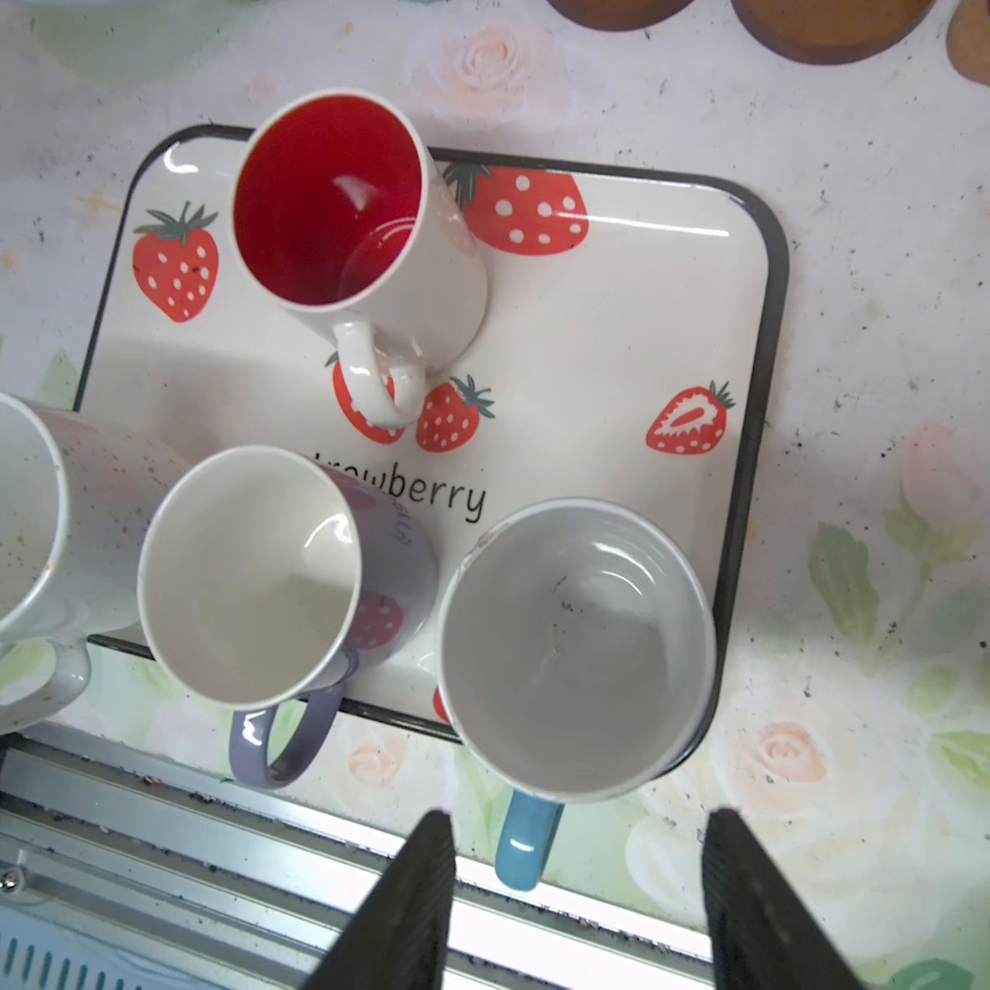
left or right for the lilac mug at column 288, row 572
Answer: Left
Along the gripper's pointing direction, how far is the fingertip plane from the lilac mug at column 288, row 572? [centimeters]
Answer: Approximately 17cm
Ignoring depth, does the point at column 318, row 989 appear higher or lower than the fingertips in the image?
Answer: Lower
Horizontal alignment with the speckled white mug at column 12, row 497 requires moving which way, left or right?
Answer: Left
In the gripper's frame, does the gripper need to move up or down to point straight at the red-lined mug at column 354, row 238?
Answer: Up
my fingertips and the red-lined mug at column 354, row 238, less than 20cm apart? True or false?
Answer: False
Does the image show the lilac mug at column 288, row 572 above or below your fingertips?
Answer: Above
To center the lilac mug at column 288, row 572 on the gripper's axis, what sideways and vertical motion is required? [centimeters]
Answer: Left 14cm, down 5cm
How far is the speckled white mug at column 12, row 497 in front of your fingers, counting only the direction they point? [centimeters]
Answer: Approximately 17cm
